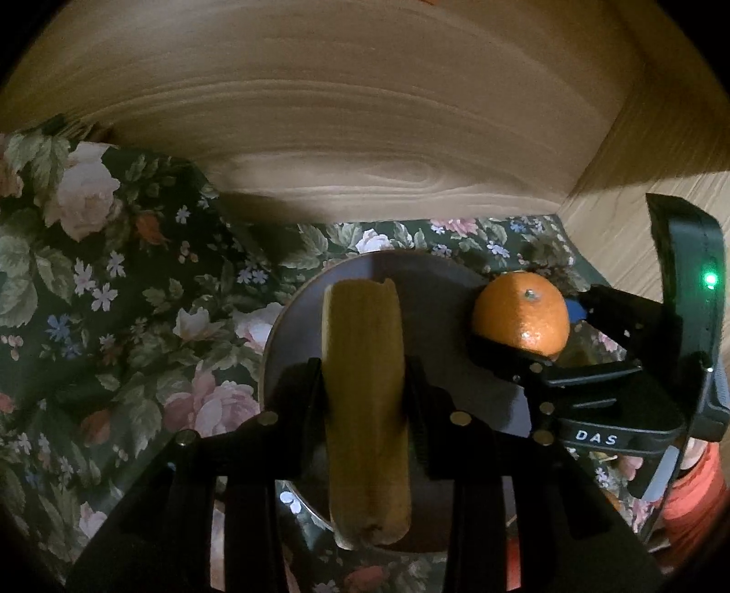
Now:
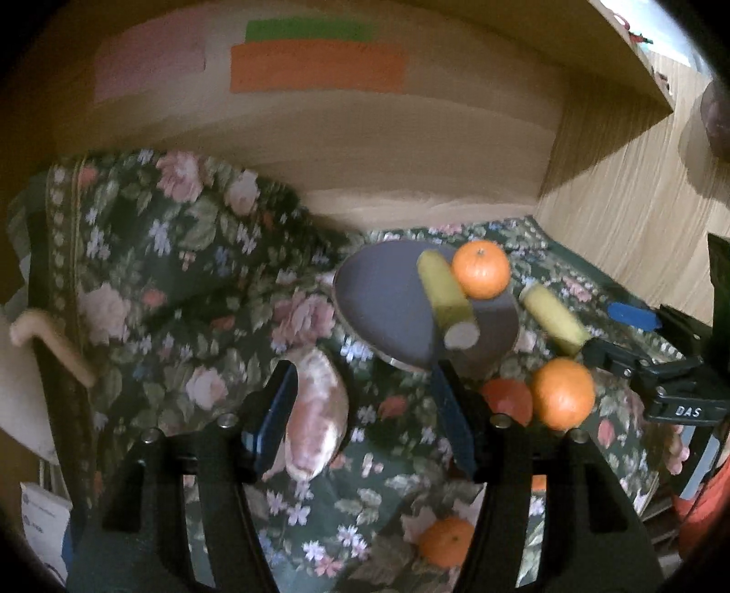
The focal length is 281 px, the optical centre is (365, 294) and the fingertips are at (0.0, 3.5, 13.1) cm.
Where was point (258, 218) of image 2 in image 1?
[126, 229]
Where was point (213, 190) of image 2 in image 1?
[22, 204]
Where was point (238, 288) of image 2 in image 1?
[108, 364]
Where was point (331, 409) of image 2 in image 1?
out of view
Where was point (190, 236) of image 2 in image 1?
[4, 309]
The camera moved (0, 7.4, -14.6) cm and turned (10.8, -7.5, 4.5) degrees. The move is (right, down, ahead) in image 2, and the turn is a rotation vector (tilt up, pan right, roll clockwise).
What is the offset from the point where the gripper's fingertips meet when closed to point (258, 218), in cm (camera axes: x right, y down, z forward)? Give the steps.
Match in image 1: (126, 229)
Lens distortion: significant, but it mostly cancels in the depth
Without the rotation = (126, 229) rotated by (-10.8, 7.5, -4.5) degrees = (185, 302)
Disparity in y = 302 - 218 = 84 px
Pixels from centre = 302 - 294 = 8 px
Depth = (focal length · move down - pixels from centre · move ahead) / disparity = (281 · 7.4 - 8 · (-14.6)) / 84 = (2079.4 - (-116.8)) / 84 = 2196.2 / 84 = 26.1 cm
Right of the camera ≈ -10.8 cm
Down from the camera ≈ -7.6 cm
From the fingertips = (right, down, depth) - fingertips = (-10.8, -7.6, 26.1) - (0.0, 3.5, 13.1) = (-10.8, -11.1, 13.0) cm
If I closed now, would that point be between the fingertips? no
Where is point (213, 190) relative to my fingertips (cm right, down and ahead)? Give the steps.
Match in image 1: (22, 204)
Lens distortion: too large to triangulate
Depth by eye ≈ 20.6 cm
Right of the camera ≈ -13.2 cm
Down from the camera ≈ -9.0 cm
From the fingertips = (right, down, depth) - fingertips = (-13.2, -9.0, 20.6) - (0.0, 3.5, 13.1) = (-13.2, -12.5, 7.5) cm
If I closed now, would that point be between the fingertips? no
